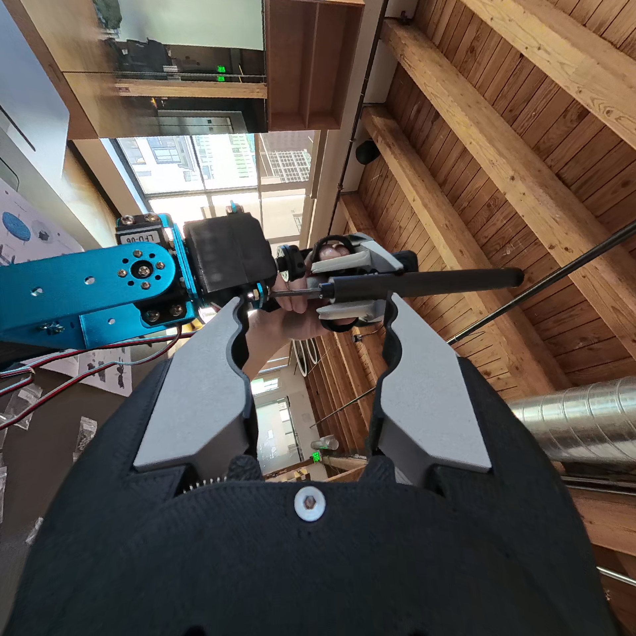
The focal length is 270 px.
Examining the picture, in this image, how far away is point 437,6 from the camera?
7.538 feet

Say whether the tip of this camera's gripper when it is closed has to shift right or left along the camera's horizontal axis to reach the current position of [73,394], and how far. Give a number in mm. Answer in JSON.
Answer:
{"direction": "left", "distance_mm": 434}

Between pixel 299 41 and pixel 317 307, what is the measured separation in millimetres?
3349

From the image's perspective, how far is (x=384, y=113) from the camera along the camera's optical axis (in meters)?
3.104

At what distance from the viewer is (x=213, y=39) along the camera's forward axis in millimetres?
2089

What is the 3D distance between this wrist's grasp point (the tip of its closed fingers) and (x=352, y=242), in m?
0.109

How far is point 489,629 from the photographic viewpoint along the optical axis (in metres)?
0.037

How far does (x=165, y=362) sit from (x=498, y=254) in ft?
8.837

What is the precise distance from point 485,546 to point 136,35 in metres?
3.163

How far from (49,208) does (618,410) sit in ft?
6.411

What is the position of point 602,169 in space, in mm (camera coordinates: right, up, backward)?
(1617, 843, -1518)

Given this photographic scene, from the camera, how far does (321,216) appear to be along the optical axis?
14.903 ft

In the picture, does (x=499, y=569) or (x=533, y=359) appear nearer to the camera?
(x=499, y=569)

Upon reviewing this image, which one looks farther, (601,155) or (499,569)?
(601,155)

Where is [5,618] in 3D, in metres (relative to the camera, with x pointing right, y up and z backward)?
(-0.345, -0.332, -0.294)

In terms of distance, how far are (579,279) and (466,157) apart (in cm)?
145.5

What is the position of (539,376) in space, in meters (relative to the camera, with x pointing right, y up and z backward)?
(1.556, -0.411, -1.875)

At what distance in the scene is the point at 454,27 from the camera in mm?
2182

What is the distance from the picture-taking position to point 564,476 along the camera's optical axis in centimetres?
164.1

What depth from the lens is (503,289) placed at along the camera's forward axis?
2176mm

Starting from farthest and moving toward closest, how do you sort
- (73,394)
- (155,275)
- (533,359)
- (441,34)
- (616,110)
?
(441,34)
(533,359)
(616,110)
(73,394)
(155,275)

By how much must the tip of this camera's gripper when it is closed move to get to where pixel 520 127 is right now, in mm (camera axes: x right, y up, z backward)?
(1419, 1323, -1716)

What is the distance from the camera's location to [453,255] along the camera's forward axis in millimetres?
2284

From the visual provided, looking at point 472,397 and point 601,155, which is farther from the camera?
point 601,155

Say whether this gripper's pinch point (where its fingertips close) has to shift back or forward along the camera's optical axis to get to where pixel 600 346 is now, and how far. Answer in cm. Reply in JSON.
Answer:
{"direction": "forward", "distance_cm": 153.7}

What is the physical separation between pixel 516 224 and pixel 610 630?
258.7cm

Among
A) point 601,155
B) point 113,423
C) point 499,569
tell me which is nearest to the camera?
point 499,569
